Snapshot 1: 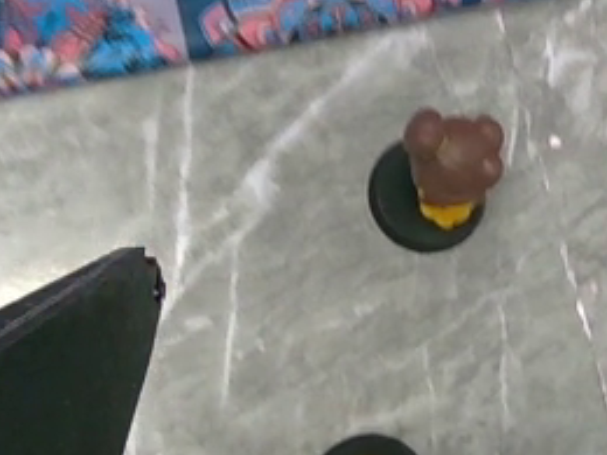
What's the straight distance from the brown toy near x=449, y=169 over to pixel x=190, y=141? 4.0 inches
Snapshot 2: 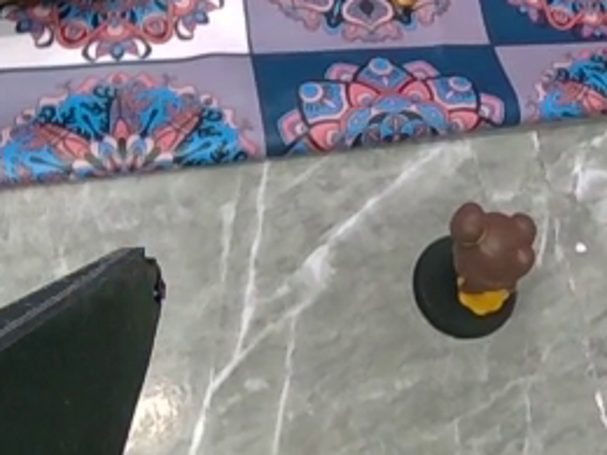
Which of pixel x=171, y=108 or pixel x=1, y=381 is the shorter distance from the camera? pixel x=1, y=381
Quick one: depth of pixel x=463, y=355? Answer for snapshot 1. 13.7 inches
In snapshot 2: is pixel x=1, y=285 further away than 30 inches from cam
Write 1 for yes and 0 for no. 0
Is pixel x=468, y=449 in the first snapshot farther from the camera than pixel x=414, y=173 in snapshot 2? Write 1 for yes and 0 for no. 0
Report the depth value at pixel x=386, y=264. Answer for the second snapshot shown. 15.7 inches
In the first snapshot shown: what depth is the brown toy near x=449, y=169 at 12.0 inches
